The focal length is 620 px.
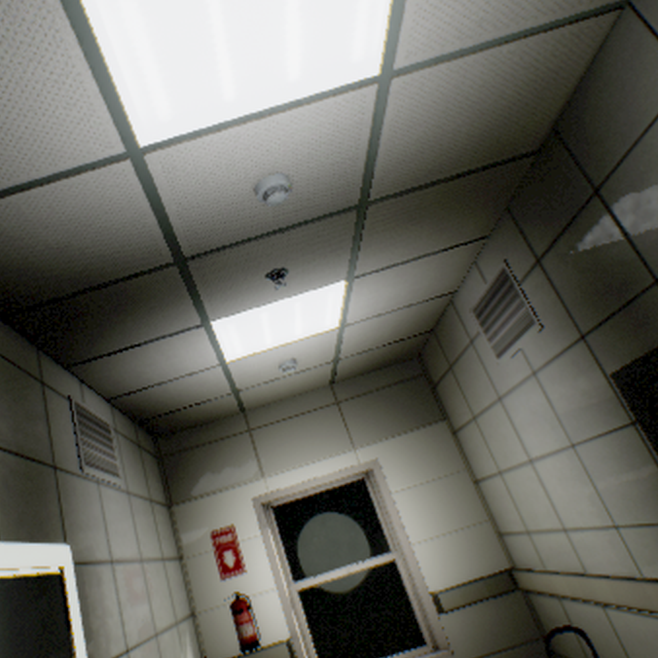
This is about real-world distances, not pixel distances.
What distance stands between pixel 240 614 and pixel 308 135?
5.07 metres

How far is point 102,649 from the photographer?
11.2 feet

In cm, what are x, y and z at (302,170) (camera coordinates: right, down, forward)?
(-13, -72, 276)

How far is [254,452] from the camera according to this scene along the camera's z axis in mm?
6832

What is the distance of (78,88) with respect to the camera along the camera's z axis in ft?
5.89

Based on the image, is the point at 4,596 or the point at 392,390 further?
the point at 392,390

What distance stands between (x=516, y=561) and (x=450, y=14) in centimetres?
547

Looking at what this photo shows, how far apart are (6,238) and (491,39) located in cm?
209

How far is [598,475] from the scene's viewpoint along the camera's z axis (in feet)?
14.1

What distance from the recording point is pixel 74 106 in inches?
73.2

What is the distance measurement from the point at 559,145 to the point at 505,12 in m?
1.17

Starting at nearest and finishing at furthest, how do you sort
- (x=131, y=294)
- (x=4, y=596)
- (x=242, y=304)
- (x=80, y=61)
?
1. (x=80, y=61)
2. (x=4, y=596)
3. (x=131, y=294)
4. (x=242, y=304)

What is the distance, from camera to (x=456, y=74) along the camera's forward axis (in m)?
2.51

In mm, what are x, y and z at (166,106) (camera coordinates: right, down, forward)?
(-568, -781, 2028)

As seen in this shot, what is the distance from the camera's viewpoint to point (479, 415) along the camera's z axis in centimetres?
598

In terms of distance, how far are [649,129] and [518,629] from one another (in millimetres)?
5167

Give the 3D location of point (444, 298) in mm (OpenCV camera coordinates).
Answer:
(909, -293, 5441)

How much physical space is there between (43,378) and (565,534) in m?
3.84

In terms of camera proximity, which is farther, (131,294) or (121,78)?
(131,294)

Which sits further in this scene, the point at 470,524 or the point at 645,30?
the point at 470,524

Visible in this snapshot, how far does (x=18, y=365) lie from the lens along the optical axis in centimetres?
316

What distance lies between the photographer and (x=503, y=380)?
516 cm

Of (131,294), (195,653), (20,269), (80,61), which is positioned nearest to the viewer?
(80,61)
